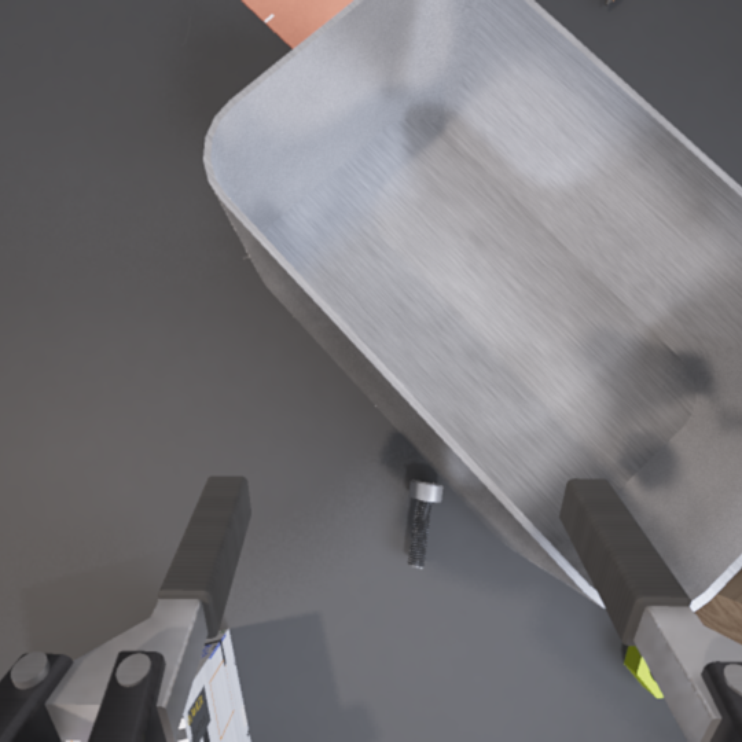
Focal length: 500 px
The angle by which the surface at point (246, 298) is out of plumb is 90 deg.
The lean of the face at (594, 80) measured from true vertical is 0 deg.
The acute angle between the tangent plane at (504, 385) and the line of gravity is 90 deg.
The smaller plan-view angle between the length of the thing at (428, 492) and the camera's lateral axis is 81 deg.
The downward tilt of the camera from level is 81 deg.
